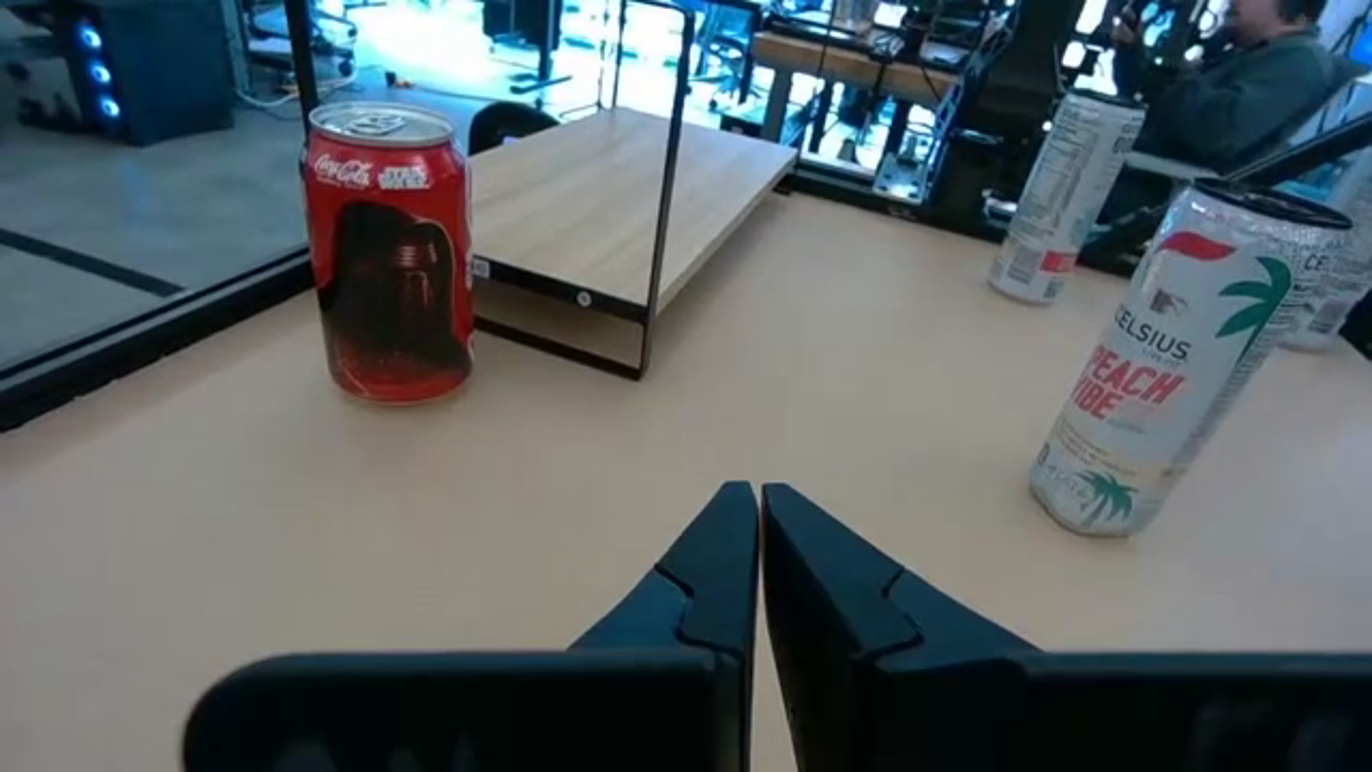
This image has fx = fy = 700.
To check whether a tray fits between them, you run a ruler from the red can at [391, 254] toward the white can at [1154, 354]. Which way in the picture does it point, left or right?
Right
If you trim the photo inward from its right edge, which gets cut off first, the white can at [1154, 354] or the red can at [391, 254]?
The white can
